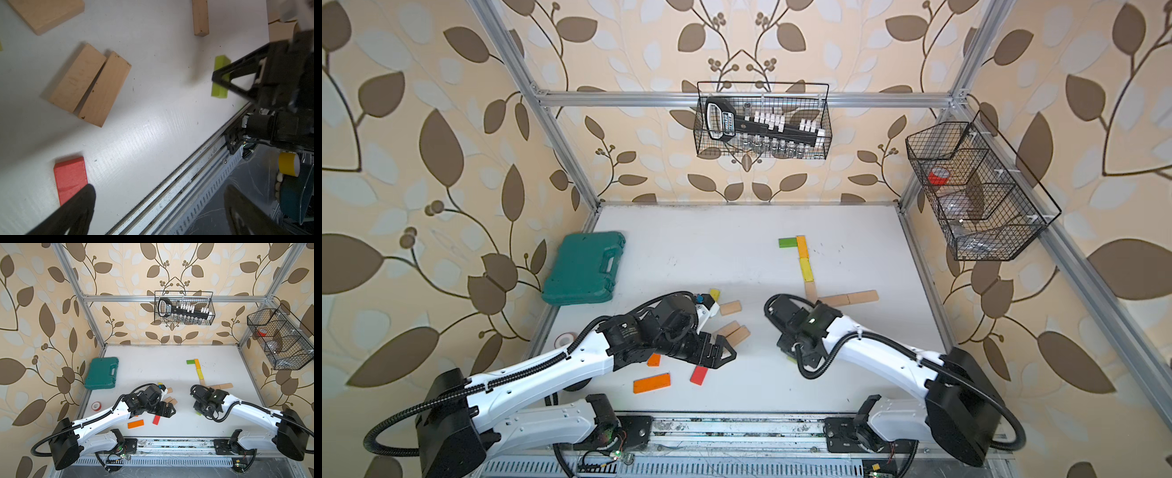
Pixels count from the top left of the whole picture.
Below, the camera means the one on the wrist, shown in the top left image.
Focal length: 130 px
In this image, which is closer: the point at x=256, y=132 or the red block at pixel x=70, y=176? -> The red block at pixel x=70, y=176
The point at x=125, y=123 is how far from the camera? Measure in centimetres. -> 19.3 cm
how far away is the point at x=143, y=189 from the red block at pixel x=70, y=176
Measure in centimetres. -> 11.1 cm
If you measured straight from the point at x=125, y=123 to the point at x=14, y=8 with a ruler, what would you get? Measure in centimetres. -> 14.9 cm
